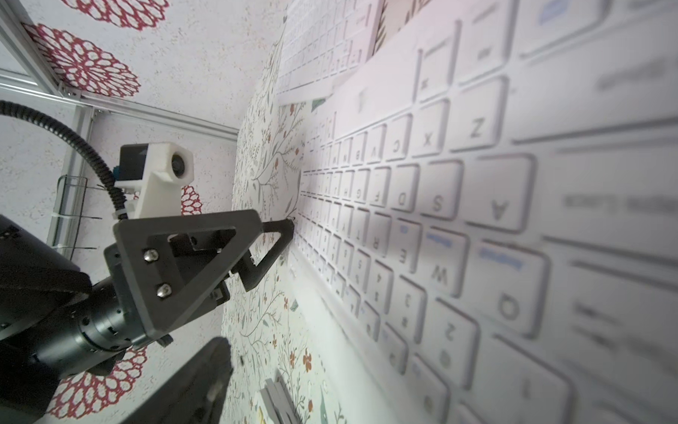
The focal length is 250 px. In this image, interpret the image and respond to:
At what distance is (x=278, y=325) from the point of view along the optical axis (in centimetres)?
27.9

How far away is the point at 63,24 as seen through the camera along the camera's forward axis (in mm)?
450

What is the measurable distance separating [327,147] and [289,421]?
0.725 feet

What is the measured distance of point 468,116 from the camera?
86mm

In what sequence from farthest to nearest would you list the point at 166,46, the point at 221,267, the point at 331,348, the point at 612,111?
the point at 166,46 > the point at 331,348 > the point at 221,267 > the point at 612,111

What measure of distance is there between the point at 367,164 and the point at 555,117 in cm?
8.9

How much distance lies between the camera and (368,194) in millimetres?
141

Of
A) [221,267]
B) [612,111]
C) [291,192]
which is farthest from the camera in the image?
[291,192]

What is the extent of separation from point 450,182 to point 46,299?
0.268 m

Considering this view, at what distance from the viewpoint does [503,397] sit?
70mm

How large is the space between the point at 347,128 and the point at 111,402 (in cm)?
85.4

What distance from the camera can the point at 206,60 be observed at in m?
0.532

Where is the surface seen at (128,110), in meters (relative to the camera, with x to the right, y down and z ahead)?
(-0.567, -0.254, 0.665)

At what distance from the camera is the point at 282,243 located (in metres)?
0.254

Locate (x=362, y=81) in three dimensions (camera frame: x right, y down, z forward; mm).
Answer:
(15, -78, 159)

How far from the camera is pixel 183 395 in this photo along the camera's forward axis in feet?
0.238

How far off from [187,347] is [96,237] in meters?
0.353

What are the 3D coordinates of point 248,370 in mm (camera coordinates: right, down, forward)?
(-136, 222, 377)

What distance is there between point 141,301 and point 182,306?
0.81 inches

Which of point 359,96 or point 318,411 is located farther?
point 318,411

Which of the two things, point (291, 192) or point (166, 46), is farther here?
point (166, 46)

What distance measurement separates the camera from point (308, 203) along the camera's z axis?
232mm

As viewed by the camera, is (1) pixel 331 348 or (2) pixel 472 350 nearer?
(2) pixel 472 350
